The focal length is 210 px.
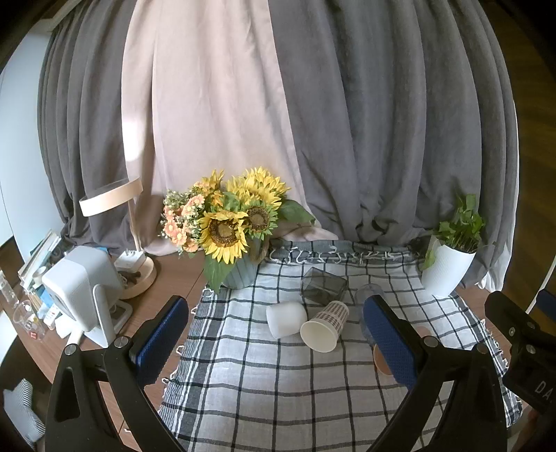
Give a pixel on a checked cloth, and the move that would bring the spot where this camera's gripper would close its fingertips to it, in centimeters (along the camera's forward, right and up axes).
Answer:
(264, 382), offset (16.9, -1.9, -21.2)

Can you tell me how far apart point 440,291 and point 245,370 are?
0.504m

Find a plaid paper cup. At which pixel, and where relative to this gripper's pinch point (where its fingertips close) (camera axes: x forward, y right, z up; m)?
[324, 327], offset (0.198, 0.082, -0.118)

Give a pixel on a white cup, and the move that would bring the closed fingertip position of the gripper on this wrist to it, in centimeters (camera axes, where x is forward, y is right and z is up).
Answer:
(286,320), offset (23.6, 2.0, -11.8)

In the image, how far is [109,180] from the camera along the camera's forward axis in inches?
22.14

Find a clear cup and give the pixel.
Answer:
[369, 292]

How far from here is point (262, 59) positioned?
0.407 meters

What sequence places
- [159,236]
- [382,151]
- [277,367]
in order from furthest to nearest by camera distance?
[159,236], [382,151], [277,367]

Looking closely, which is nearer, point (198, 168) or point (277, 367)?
point (277, 367)

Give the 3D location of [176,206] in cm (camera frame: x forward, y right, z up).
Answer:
(35.6, -17.9, 5.3)

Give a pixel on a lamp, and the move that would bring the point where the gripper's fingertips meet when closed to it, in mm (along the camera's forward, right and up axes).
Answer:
(138, 275), offset (363, -376, -73)

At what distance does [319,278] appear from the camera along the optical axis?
52.6cm

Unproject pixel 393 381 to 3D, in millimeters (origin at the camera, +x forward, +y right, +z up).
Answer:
(270, 210, -259)

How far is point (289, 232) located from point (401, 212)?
0.326m

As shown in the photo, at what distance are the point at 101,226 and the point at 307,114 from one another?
790mm

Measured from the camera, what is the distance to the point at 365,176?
491mm

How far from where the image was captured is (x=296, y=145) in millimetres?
545

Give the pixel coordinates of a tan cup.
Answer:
(379, 357)

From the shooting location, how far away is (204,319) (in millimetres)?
418

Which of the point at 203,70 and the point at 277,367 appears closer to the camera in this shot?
the point at 277,367

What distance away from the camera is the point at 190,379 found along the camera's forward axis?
29.1 cm

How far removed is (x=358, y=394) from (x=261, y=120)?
0.581m

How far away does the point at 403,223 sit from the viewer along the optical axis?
1.662ft
